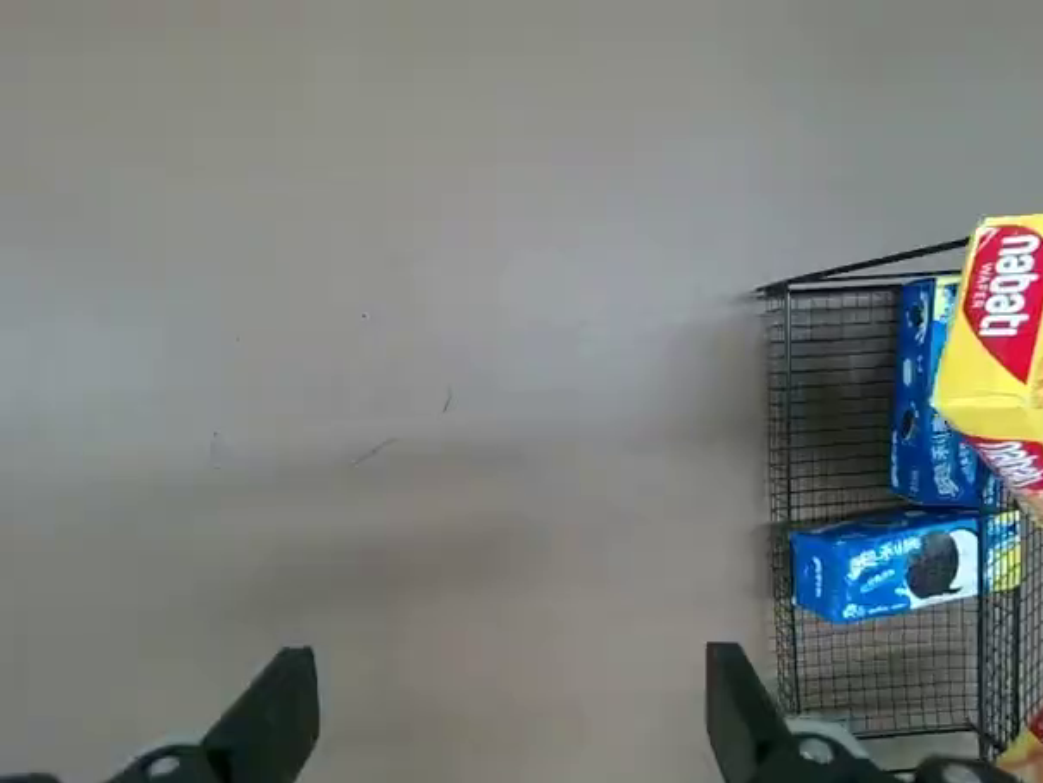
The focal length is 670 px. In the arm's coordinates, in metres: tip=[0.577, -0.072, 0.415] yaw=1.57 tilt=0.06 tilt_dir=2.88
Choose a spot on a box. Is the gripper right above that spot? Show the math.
Box: pixel (1021, 369)
Spot straight below the gripper: (538, 455)
Offset right in the image: about 0.200 m
Offset up in the image: about 0.065 m
Image right, in the arm's axes = (cos(yaw), sin(yaw)) = (cos(1.57), sin(1.57)) = (0.001, 1.000)
Image up, in the arm's axes = (-sin(yaw), cos(yaw)) = (-1.000, 0.001)
Move = offset right * image right + offset up * image up = 0.200 * (0.001, 1.000) + 0.065 * (-1.000, 0.001) = (-0.065, 0.200) m
Goal = tip + move = (0.577, -0.072) + (-0.065, 0.200) = (0.512, 0.128) m
Distance to move = sqrt((-0.065)^2 + 0.200^2) = 0.210 m
Lined up (within 0.02 m)? 0.210 >= 0.02, so no
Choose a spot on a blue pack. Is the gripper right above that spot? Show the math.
Blue pack: pixel (893, 561)
Spot straight below the gripper: (538, 455)
Offset right in the image: about 0.253 m
Offset up in the image: about -0.069 m
Image right, in the arm's axes = (cos(yaw), sin(yaw)) = (cos(1.57), sin(1.57)) = (0.001, 1.000)
Image up, in the arm's axes = (-sin(yaw), cos(yaw)) = (-1.000, 0.001)
Move = offset right * image right + offset up * image up = 0.253 * (0.001, 1.000) + (-0.069) * (-1.000, 0.001) = (0.069, 0.253) m
Goal = tip + move = (0.577, -0.072) + (0.069, 0.253) = (0.646, 0.181) m
Distance to move = sqrt(0.069^2 + 0.253^2) = 0.262 m
Lined up (within 0.02 m)? 0.262 >= 0.02, so no
